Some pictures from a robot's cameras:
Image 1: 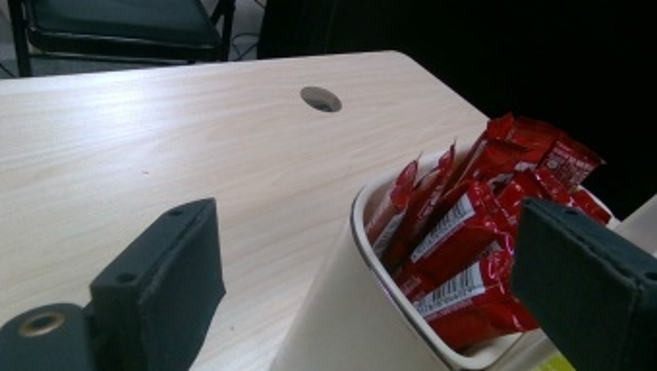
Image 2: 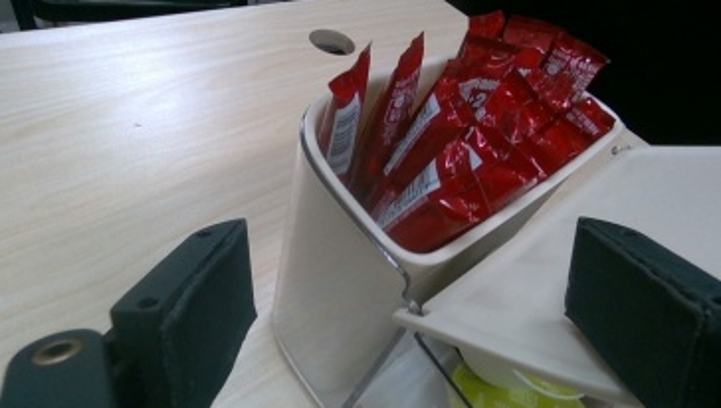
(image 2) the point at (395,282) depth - 11.8 centimetres
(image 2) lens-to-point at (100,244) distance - 24.1 centimetres
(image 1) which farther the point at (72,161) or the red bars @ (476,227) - the point at (72,161)
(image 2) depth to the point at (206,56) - 38.1 centimetres
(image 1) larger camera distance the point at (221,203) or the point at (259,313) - the point at (221,203)
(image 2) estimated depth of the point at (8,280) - 21.7 centimetres
